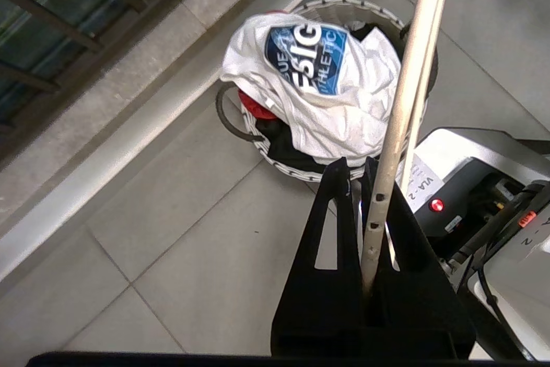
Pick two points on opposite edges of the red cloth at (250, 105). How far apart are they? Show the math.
True size ≈ 7.8 cm
Opposite edges: (239, 97), (270, 120)
Apparent size = √((270 - 239)² + (120 - 97)²) = 39 px
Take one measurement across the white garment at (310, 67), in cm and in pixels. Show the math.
True size ≈ 23.1 cm
Opposite edges: (297, 149), (318, 22)
Apparent size = √((318 - 297)² + (149 - 22)²) = 129 px
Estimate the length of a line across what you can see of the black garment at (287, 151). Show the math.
True size ≈ 15.5 cm
Opposite edges: (257, 119), (306, 171)
Apparent size = √((306 - 257)² + (171 - 119)²) = 71 px
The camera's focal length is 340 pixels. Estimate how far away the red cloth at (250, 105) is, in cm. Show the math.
Distance = focal length · true size / apparent size = 340 · 7.8 / 39 = 68.0 cm
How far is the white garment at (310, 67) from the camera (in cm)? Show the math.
Distance = focal length · true size / apparent size = 340 · 23.1 / 129 = 60.9 cm
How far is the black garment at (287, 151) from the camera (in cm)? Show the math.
Distance = focal length · true size / apparent size = 340 · 15.5 / 71 = 74.2 cm
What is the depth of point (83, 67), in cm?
74.4
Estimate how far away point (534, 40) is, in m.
0.986
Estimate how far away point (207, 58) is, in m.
0.894
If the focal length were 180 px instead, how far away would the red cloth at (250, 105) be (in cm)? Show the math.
Distance = focal length · true size / apparent size = 180 · 7.8 / 39 = 36.0 cm
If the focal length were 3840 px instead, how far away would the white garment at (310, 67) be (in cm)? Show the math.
Distance = focal length · true size / apparent size = 3840 · 23.1 / 129 = 687.6 cm
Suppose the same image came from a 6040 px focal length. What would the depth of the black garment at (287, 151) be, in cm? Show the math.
Distance = focal length · true size / apparent size = 6040 · 15.5 / 71 = 1318.6 cm
